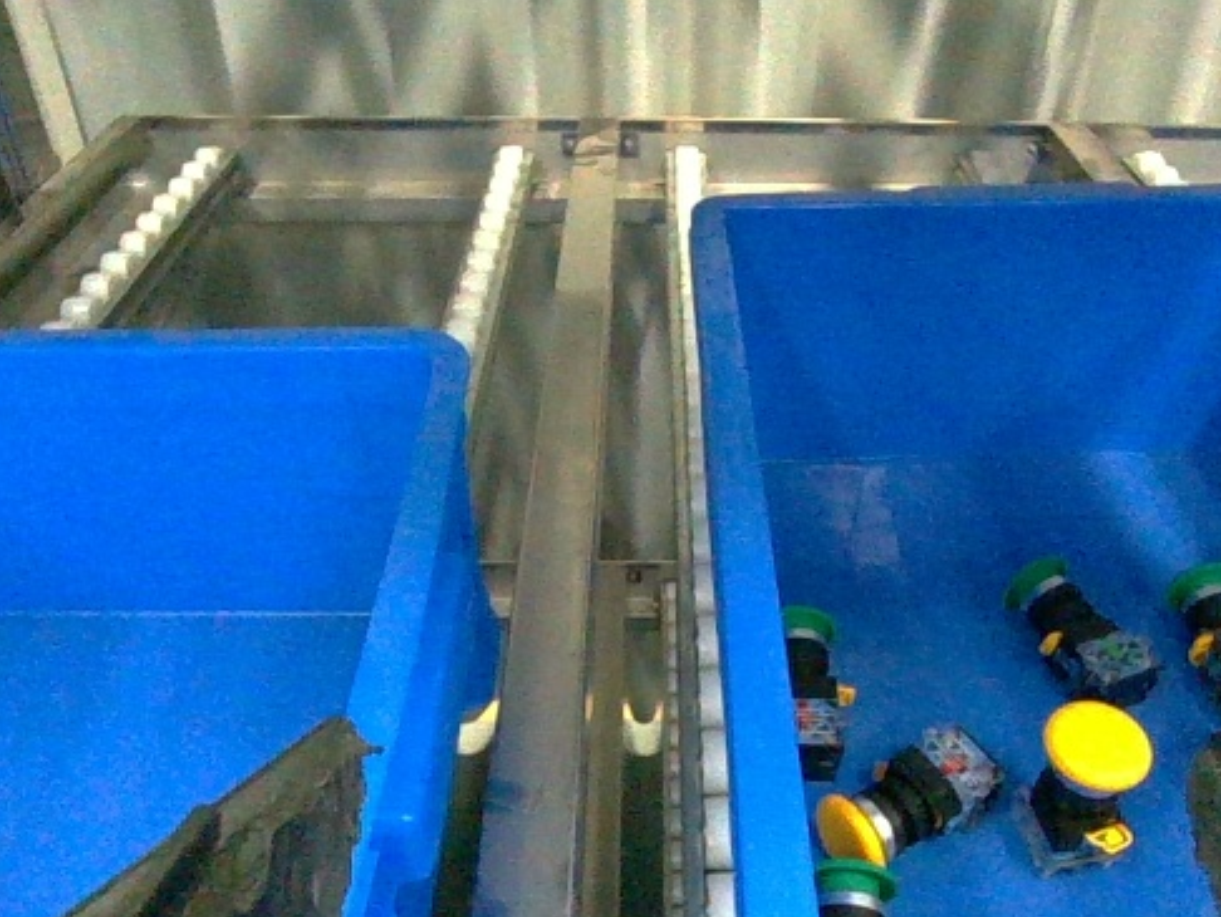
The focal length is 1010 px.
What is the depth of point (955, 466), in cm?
63.8
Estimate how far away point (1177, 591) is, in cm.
52.5
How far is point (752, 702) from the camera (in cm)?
28.5
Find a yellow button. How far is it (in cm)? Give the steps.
Location: (1099, 749)
Opposite edges: (1046, 748), (1151, 748)
Size in pixels = 1151 - 1046 = 105 px
Real size: about 3.9 cm
Depth = focal length * real size / size in pixels = 1010 * 3.9 / 105 = 37.5 cm
